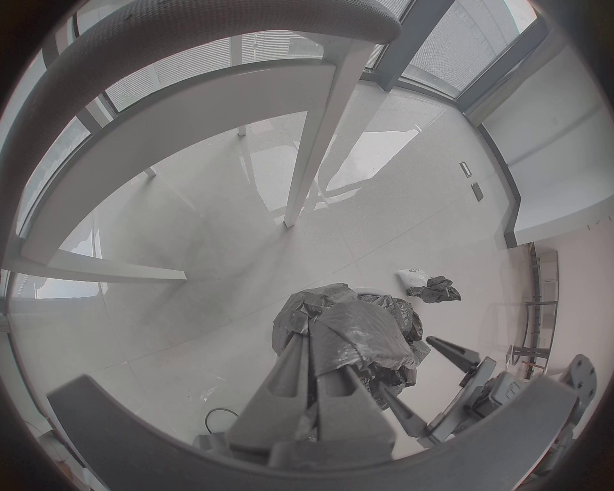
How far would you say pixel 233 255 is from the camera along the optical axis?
0.414m

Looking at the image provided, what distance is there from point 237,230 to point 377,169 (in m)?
0.543

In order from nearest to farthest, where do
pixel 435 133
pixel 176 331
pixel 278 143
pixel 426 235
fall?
1. pixel 176 331
2. pixel 278 143
3. pixel 426 235
4. pixel 435 133

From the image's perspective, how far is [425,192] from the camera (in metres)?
0.609

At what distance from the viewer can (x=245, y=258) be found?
1.375 ft

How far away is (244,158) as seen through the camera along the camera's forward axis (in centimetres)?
46.8

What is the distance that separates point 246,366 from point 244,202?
0.449m

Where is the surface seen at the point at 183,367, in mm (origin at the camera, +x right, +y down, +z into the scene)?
(-338, 333, 325)

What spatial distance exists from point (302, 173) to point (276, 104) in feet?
0.424

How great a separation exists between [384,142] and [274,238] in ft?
2.101

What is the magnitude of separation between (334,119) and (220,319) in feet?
1.525

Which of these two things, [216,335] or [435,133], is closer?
[216,335]

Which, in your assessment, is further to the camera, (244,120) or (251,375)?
(251,375)

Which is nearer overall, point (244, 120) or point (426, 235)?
point (244, 120)

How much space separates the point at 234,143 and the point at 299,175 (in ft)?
1.339

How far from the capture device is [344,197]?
1.684 feet

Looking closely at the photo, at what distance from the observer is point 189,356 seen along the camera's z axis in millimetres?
336

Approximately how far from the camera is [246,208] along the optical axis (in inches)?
17.41

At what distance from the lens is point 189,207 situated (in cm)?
40.8

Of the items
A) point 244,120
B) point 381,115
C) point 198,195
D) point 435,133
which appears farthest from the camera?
point 435,133

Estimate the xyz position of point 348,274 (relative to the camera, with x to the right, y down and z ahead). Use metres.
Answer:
(0.123, 0.080, 0.469)

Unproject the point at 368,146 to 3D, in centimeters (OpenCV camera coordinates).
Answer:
(25.4, -40.8, 58.5)

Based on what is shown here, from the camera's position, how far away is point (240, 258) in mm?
416
